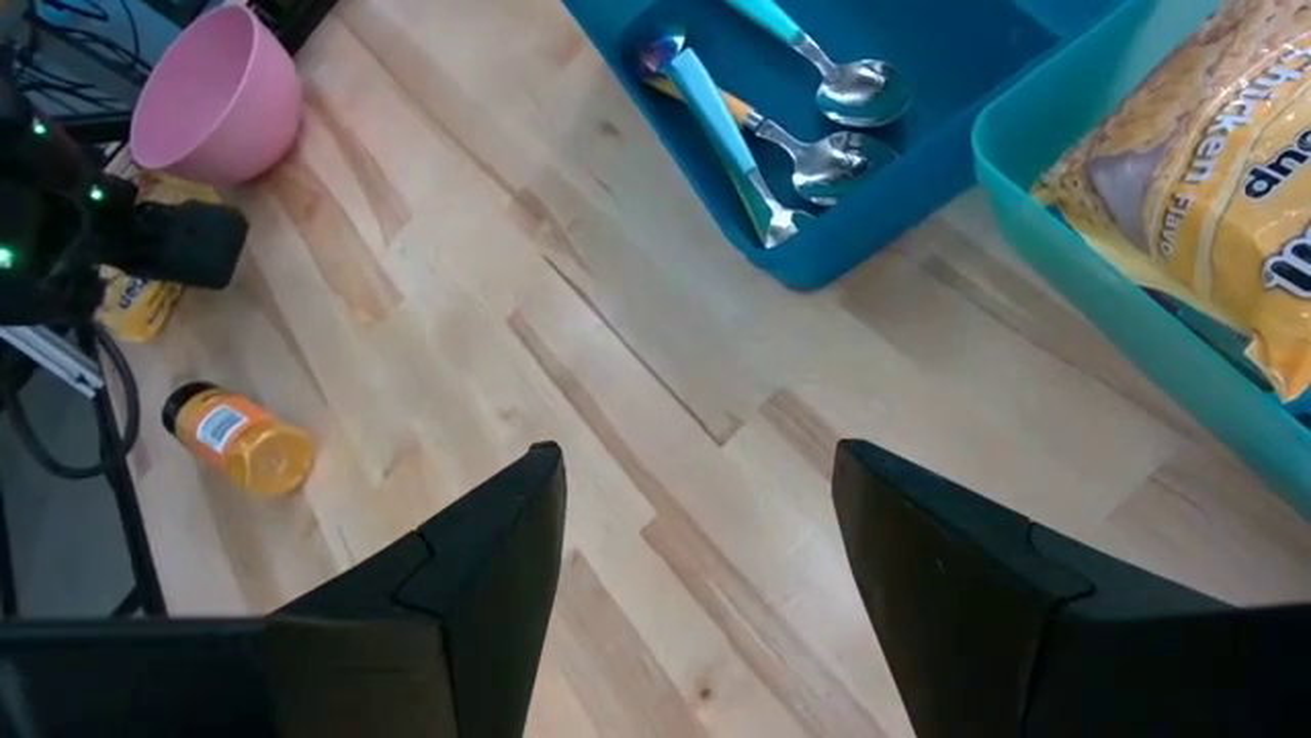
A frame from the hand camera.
### Assuming the yellow snack bag at 1180,185 stays put, should the bottle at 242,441 be carried down or up in the picture to reach it?
up

### Suppose the fingers open to 3 in. Is the bottle too wide to slip between them? Yes or no?
no

### Taking the yellow snack bag at 1180,185 as the fixed target, in which direction, right or left, must the bottle travel within the frame?
right

### Destination is the bottle. Moving the yellow snack bag at 1180,185 there: closer to the camera or farther from the camera?
farther

